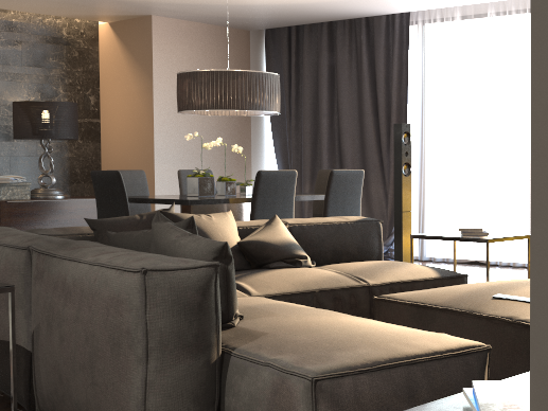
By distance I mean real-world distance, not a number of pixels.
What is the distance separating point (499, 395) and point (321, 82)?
868 centimetres

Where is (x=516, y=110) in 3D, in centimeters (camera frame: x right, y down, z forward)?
(233, -92, 878)

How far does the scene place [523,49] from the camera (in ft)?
28.6

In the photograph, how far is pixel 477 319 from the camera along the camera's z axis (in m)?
3.73

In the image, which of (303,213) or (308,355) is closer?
(308,355)

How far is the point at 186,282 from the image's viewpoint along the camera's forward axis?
3.00m

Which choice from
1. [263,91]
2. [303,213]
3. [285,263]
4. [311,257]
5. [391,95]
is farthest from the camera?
[303,213]

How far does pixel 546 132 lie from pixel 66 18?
9.63 meters

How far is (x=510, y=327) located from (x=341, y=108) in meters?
6.58

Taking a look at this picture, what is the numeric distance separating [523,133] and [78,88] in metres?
4.65

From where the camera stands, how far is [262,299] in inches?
164

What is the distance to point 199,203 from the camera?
266 inches

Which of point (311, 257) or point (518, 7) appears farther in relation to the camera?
point (518, 7)

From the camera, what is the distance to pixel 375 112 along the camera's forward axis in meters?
9.77

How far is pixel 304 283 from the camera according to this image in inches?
183

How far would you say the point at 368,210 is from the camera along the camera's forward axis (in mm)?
9872

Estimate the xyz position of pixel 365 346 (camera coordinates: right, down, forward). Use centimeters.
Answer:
(29, 45, 298)

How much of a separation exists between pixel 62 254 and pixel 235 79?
3779 mm

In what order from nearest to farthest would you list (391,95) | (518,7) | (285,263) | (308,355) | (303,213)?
1. (308,355)
2. (285,263)
3. (518,7)
4. (391,95)
5. (303,213)

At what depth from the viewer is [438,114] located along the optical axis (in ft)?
30.7

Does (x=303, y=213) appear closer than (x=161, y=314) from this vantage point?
No

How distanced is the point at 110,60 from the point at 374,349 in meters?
7.75

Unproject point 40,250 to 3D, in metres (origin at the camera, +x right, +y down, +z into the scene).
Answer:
(-0.87, 0.17, 3.75)
